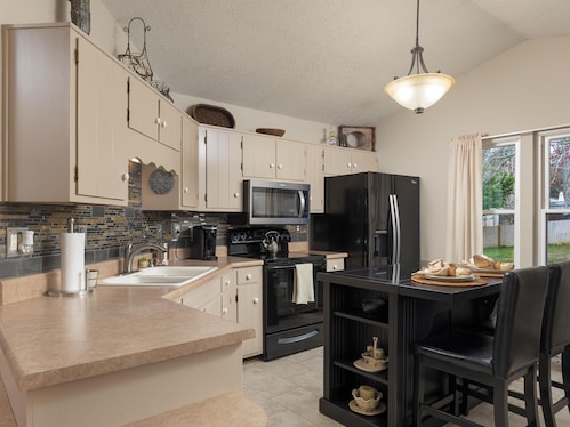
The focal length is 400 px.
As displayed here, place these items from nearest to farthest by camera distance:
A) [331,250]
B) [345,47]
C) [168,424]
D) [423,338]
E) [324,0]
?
[168,424]
[423,338]
[324,0]
[345,47]
[331,250]

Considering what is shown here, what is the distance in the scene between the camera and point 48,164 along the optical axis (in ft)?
5.46

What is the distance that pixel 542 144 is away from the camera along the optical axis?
365cm

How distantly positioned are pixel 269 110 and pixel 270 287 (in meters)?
1.95

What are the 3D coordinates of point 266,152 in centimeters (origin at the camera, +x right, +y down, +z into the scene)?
(-18, -61, 397)

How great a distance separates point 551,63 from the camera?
3.51 m

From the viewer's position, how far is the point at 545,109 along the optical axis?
3.54 m

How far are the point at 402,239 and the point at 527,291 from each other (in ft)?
7.75

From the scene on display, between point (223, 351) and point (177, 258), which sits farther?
point (177, 258)

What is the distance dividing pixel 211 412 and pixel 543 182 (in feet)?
12.3

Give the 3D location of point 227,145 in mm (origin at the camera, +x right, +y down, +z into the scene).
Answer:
(-530, -629, 3693)

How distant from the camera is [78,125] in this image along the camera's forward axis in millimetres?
1717

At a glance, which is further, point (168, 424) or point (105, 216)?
point (105, 216)

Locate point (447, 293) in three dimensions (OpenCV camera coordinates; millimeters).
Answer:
(760, 378, 1837)

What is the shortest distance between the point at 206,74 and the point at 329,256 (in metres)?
2.05

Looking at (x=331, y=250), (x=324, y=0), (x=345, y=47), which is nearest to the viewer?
(x=324, y=0)

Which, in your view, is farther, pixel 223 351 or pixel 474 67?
pixel 474 67

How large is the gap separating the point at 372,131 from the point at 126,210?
3.19 metres

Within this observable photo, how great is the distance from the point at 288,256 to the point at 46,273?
92.6 inches

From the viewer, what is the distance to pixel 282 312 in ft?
11.7

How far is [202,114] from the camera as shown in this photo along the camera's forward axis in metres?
3.75

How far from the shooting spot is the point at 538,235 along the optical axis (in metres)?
3.64

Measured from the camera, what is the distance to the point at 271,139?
3996mm
